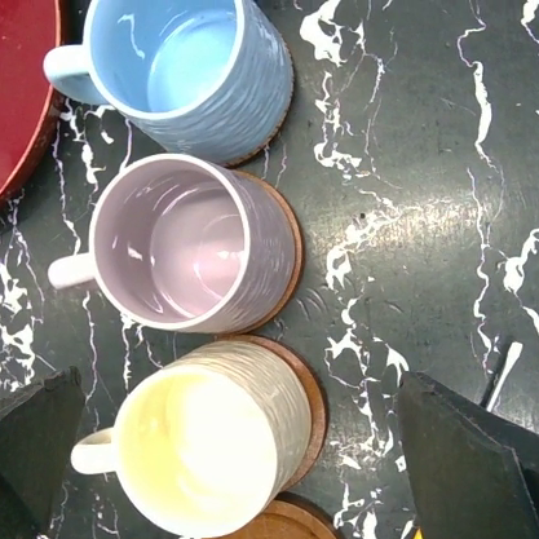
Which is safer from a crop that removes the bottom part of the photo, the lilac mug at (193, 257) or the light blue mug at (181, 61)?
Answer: the light blue mug
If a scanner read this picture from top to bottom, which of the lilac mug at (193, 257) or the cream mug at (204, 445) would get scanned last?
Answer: the cream mug
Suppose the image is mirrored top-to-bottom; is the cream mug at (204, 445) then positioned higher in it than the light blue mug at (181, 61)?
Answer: yes
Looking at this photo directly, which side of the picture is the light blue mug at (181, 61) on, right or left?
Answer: left
